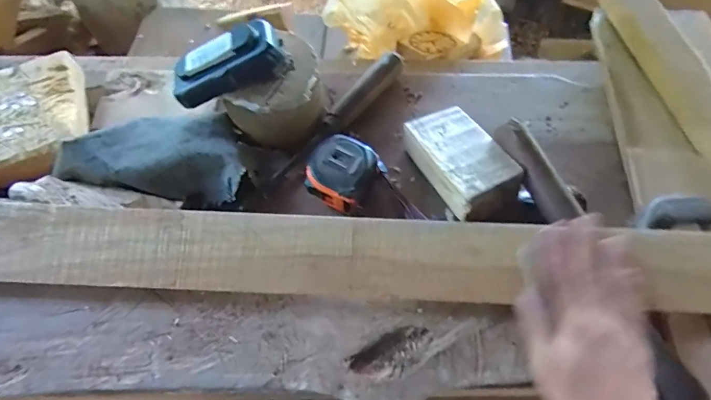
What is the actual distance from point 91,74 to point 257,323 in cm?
37.0

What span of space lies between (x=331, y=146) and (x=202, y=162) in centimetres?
12.0

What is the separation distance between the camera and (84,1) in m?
0.684

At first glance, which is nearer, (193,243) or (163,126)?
(193,243)

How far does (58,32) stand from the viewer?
707 mm

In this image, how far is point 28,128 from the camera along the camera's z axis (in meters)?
0.402

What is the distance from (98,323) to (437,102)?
1.277ft

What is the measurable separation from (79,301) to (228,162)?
0.166 m

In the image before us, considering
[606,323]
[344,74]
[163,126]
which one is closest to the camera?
[606,323]

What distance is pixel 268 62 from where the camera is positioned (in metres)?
0.371

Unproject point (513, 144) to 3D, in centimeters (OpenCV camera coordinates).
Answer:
(13.8, -4.9, 36.4)

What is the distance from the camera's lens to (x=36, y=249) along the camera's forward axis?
0.331m

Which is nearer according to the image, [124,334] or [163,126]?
[124,334]

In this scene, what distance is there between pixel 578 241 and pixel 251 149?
1.009 feet

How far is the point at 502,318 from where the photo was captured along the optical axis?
331 millimetres

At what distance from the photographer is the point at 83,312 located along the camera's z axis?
33.5 centimetres

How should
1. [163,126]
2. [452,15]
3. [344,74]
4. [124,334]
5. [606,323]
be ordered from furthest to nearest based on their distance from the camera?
[452,15] > [344,74] > [163,126] > [124,334] > [606,323]

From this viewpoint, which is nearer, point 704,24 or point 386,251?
point 386,251

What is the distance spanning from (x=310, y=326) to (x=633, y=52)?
1.579ft

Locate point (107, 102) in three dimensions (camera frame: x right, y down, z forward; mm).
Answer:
(-267, -105, 446)

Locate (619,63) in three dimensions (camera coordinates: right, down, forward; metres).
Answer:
(0.314, -0.162, 0.492)

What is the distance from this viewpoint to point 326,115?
1.433 feet

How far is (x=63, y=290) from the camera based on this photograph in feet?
1.096
